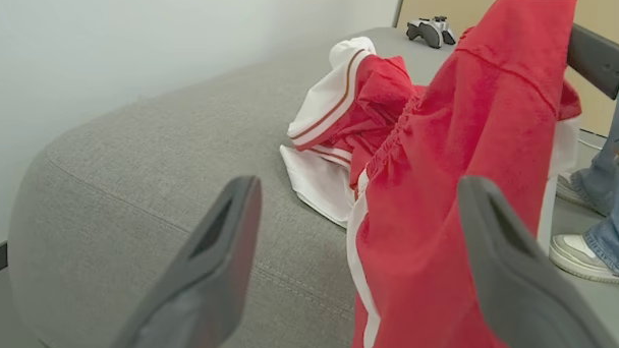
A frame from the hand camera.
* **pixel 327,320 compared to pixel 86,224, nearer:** pixel 327,320
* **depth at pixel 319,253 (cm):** 46.6
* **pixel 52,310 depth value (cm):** 57.6
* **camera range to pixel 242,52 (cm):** 123.8
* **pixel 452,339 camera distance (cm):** 27.6
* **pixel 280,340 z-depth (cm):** 45.4
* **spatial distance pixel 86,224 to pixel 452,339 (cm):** 39.0
